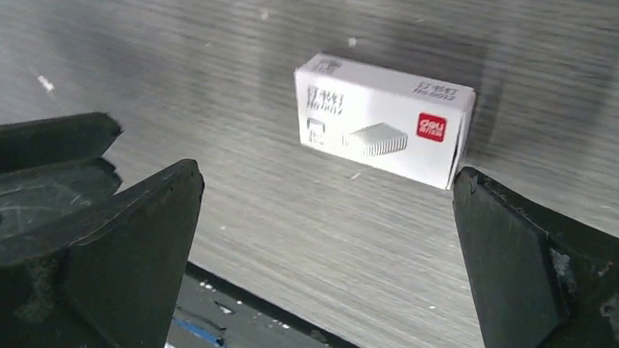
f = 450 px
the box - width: 33 mm
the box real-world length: 56 mm
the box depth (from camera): 141 mm
